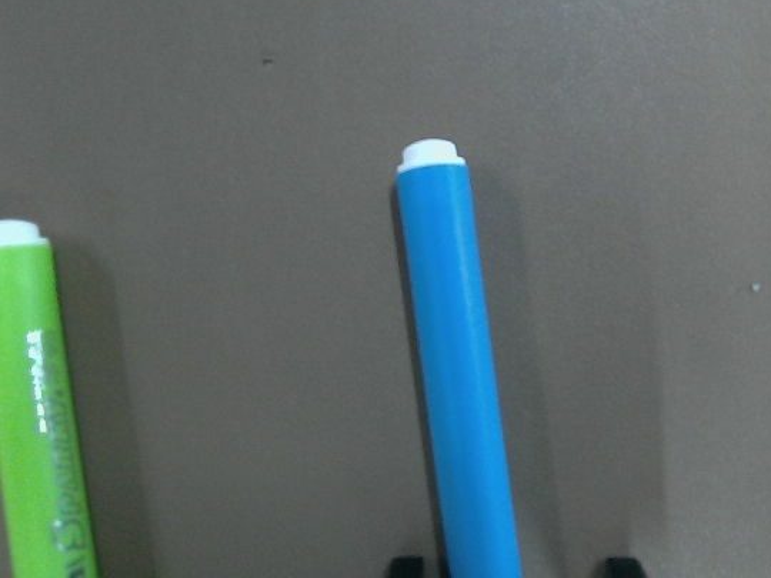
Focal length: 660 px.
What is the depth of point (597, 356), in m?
0.150
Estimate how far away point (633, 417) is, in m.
0.150
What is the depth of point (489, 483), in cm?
13.6
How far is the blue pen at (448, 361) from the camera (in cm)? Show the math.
Real size ≈ 1.5 cm
Edge pixels: (422, 365), (491, 356)
Apparent size = √((491 − 422)² + (365 − 356)²) = 70 px
Distance = focal length × real size / apparent size = 660 × 1.5 / 70 = 14.1 cm
